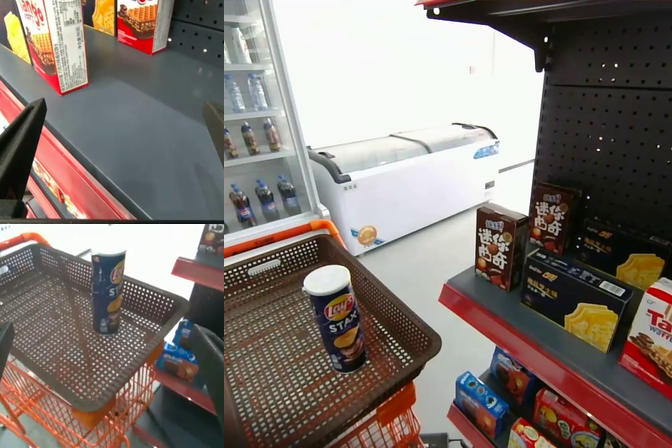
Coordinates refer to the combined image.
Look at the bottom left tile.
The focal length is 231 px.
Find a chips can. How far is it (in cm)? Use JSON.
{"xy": [108, 293], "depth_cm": 46.1}
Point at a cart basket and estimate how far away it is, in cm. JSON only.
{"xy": [28, 314], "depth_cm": 62.0}
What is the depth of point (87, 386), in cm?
46.9
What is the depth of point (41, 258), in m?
0.730
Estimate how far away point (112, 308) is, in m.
0.491
